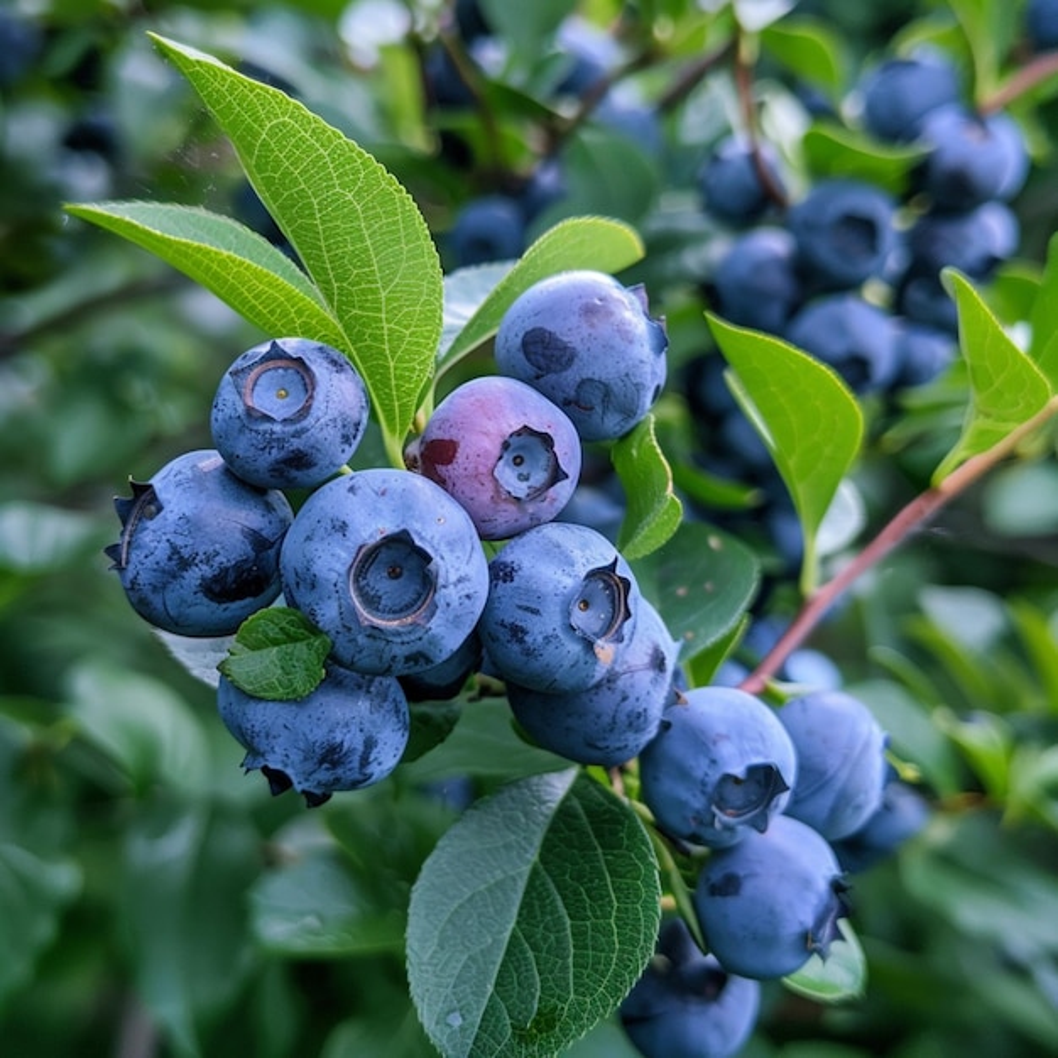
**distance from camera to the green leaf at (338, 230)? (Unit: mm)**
145

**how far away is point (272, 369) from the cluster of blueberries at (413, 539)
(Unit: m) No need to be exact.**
0.02

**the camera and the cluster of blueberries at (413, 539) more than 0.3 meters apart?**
No.

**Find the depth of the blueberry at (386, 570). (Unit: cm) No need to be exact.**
13

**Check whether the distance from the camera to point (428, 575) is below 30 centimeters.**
Yes.

